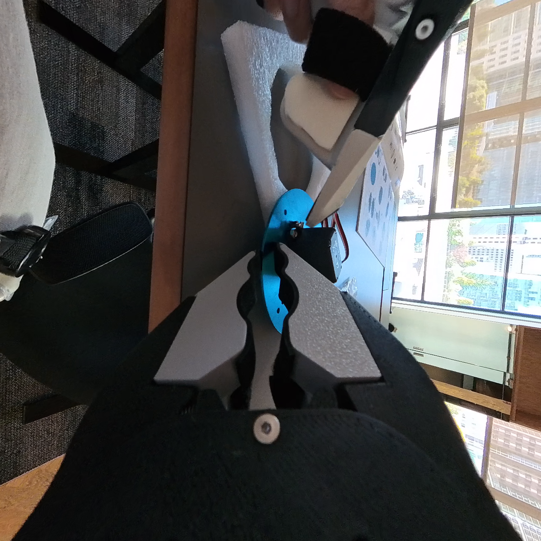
* **depth margin the spot at pixel column 149, row 102 over the spot at pixel column 217, row 0:** 0.987 meters.
* **depth margin the spot at pixel column 110, row 303 over the spot at pixel column 362, row 128:** 0.483 meters.
* **depth margin the spot at pixel column 508, row 173 over the spot at pixel column 31, row 497:** 1.794 meters.
* **the spot at pixel column 415, row 263 distance from viewpoint:** 3.238 meters.
* **distance the spot at pixel column 415, row 263 to the spot at pixel column 149, row 102:** 3.479 meters.
* **line length the spot at pixel column 362, row 128 to the spot at pixel column 110, row 303:** 0.685 meters.
